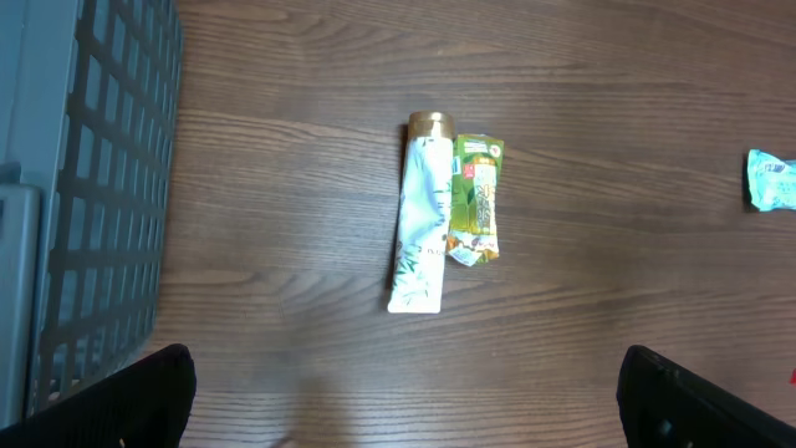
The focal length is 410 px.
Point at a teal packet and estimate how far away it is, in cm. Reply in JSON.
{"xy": [772, 172], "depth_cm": 54.5}
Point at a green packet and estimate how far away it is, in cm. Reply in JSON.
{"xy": [479, 148], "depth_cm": 43.2}
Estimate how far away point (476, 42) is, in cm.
48.8
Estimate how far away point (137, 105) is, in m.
0.27
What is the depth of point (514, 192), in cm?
48.4
